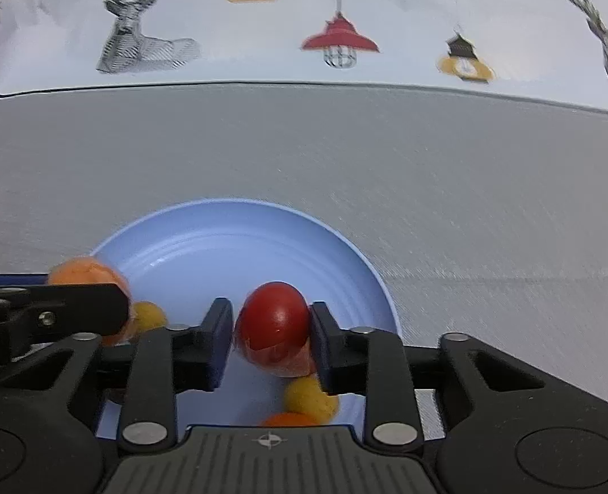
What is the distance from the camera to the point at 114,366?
0.276 feet

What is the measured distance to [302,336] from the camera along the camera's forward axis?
13.6 centimetres

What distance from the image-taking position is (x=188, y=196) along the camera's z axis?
0.308 meters

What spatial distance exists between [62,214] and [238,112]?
0.176 meters

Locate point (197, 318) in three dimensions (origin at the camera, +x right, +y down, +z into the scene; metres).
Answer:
(-0.063, 0.043, 0.246)

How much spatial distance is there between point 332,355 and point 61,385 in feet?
0.208

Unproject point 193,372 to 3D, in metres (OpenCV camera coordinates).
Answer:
(-0.025, 0.030, 0.095)

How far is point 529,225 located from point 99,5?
0.536 m

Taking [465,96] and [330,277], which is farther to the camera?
[465,96]

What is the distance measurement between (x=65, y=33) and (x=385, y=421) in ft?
1.894

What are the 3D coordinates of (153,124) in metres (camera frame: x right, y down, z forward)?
(-0.136, -0.111, 0.357)

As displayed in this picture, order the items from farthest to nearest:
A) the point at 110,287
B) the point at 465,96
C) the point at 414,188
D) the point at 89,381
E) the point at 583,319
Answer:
1. the point at 465,96
2. the point at 414,188
3. the point at 583,319
4. the point at 110,287
5. the point at 89,381

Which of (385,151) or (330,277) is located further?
(385,151)

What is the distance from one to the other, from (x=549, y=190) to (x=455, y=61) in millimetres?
185

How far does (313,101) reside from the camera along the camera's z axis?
0.371 metres

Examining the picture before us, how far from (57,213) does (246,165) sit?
158mm

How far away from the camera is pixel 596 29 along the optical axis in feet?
1.297

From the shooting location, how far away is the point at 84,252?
0.276m

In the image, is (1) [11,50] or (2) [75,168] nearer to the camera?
(2) [75,168]

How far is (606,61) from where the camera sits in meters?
0.401

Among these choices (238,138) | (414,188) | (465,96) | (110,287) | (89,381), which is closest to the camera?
(89,381)

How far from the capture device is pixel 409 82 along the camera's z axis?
38.7cm

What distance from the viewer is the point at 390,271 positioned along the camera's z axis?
268 millimetres
